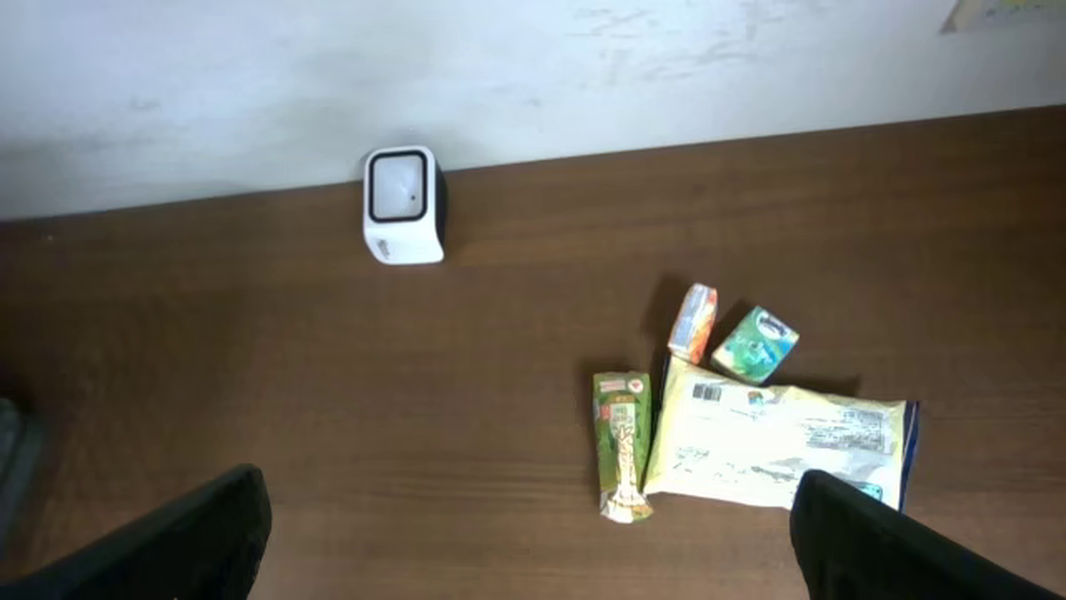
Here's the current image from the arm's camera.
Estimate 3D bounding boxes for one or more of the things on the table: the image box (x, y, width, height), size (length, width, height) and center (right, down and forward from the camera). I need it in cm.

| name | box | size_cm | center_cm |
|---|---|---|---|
| white square device | [363, 147, 83, 118] | [11.6, 9.8, 8.7] | [-15.0, -11.1, 66.9] |

